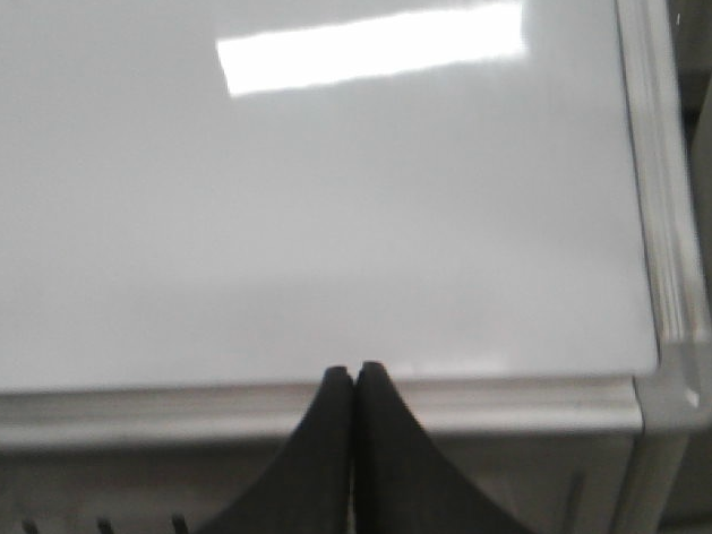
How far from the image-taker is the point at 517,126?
0.22 m

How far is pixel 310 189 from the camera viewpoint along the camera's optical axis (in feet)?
0.72

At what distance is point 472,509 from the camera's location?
0.219 feet

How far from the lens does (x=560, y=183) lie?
0.721ft

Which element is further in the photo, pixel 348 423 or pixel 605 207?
pixel 605 207

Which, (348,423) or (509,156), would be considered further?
(509,156)

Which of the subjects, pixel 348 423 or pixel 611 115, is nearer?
pixel 348 423

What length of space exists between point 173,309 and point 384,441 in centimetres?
15.0

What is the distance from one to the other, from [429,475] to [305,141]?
17.1 centimetres

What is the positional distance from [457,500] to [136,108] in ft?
0.69

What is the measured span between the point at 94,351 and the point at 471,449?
0.15m

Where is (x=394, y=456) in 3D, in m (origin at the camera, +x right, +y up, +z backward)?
(0.005, -0.027, -0.079)

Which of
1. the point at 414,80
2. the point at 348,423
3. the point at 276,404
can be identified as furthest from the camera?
the point at 414,80

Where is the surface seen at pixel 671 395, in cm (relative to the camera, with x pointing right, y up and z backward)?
(11.5, -4.7, -20.4)

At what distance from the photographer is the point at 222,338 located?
212 millimetres

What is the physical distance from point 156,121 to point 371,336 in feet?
0.40

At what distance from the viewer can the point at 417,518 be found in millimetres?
65

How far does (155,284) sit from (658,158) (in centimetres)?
20.3

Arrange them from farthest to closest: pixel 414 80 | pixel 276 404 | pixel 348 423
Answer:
pixel 414 80 → pixel 276 404 → pixel 348 423

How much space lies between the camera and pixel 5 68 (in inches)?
8.96

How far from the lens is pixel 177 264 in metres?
0.22

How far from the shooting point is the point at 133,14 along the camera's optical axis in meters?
0.23

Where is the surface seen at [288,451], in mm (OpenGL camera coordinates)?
(-10, -27, -81)
